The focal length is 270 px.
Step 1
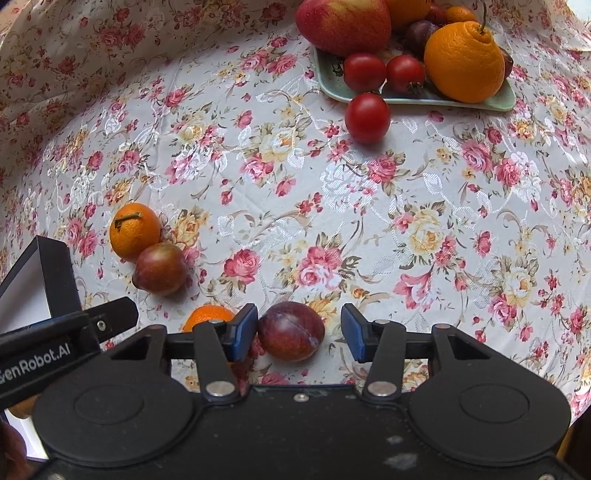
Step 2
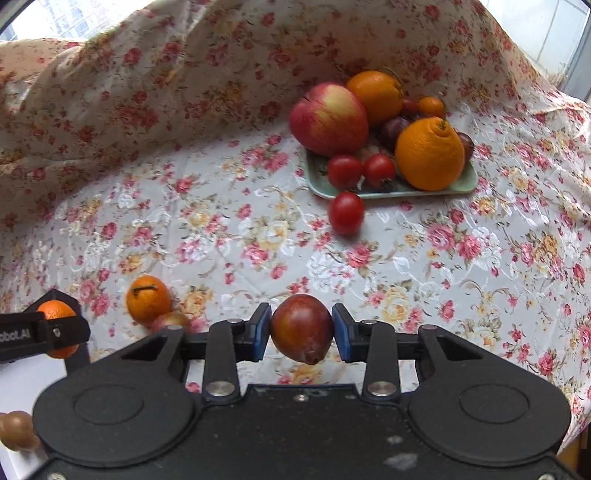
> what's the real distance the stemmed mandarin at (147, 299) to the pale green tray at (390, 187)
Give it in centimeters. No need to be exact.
23
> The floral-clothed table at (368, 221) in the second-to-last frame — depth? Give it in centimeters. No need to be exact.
17
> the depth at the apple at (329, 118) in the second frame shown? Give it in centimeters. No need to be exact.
22
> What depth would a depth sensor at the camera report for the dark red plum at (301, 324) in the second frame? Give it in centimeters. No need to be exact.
12
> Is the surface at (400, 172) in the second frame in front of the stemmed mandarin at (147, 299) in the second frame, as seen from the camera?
Nope.
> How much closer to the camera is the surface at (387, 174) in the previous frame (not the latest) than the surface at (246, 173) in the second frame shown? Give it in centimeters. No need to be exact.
9
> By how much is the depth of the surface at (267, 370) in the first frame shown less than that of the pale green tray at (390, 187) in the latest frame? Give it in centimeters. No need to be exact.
8
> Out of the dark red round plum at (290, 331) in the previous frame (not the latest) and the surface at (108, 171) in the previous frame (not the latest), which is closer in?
dark red round plum at (290, 331) in the previous frame (not the latest)
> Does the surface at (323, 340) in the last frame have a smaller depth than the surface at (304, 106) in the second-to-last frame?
Yep.
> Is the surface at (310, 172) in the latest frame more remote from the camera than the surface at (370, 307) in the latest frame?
Yep.
